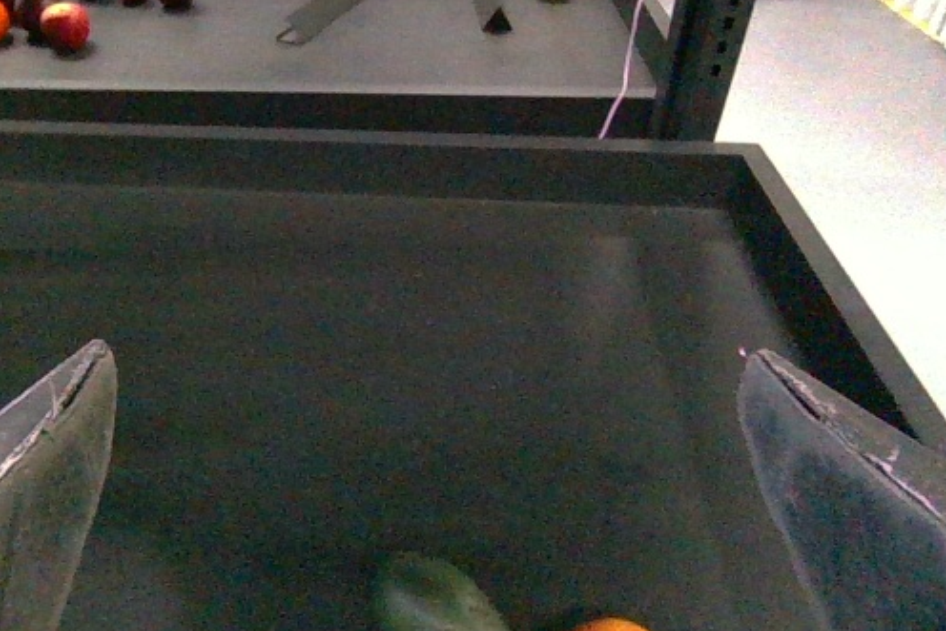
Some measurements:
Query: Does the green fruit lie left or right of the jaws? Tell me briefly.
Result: Looks like right.
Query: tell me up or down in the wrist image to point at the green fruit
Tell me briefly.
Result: Needs to go down.
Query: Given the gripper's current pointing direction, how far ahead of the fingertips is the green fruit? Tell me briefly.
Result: 18.7 centimeters along the approach axis.
